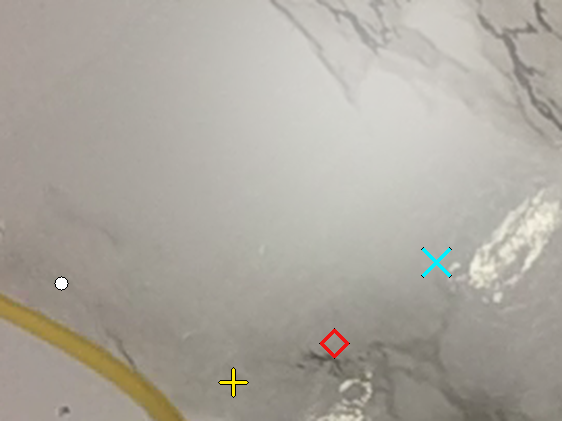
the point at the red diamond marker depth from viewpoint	10.4 cm
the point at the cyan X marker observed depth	10.3 cm
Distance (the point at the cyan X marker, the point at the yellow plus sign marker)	3.5 cm
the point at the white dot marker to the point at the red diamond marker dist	4.6 cm
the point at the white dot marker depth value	11.5 cm
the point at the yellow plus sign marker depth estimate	10.6 cm
